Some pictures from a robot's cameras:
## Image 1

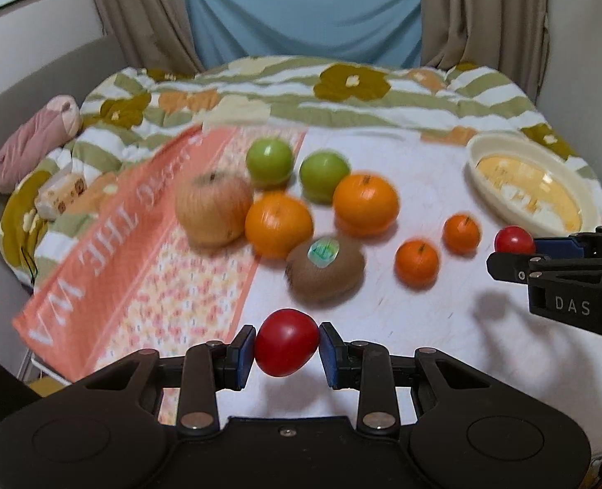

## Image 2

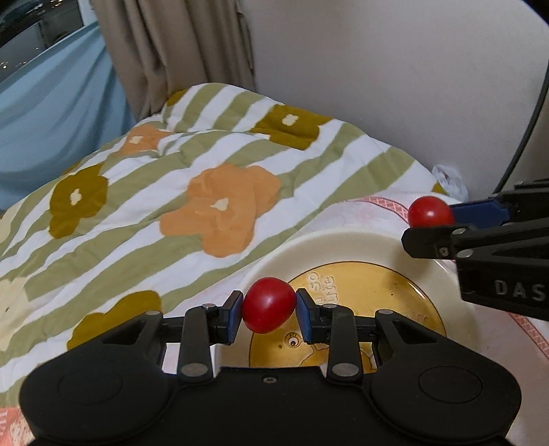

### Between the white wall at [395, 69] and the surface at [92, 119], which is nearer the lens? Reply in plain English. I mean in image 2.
Comparing how far the surface at [92, 119] and the white wall at [395, 69] are from the camera, the nearer is the white wall at [395, 69].

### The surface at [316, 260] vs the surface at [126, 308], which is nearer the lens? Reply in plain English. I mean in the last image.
Of the surface at [316, 260] and the surface at [126, 308], nearest the camera position is the surface at [316, 260].

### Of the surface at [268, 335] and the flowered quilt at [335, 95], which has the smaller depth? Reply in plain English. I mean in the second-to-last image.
Comparing the surface at [268, 335] with the flowered quilt at [335, 95], the nearer to the camera is the surface at [268, 335].

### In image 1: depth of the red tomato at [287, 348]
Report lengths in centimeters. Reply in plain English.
From where the picture was taken, the red tomato at [287, 348] is about 13.6 centimetres away.

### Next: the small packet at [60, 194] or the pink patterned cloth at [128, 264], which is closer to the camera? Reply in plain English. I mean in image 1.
For the small packet at [60, 194] versus the pink patterned cloth at [128, 264], closer to the camera is the pink patterned cloth.

